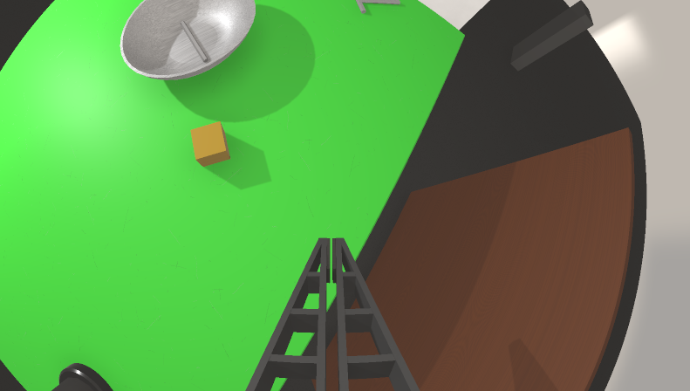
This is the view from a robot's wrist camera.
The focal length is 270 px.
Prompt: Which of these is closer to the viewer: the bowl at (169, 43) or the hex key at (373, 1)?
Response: The bowl

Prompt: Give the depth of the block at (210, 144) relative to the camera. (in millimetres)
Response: 222 millimetres

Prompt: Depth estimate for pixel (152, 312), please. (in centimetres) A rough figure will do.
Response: 21 centimetres

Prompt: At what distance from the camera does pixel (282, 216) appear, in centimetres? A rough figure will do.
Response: 26 centimetres

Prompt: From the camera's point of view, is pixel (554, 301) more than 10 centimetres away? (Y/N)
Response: Y

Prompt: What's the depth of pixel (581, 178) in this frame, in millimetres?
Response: 376 millimetres

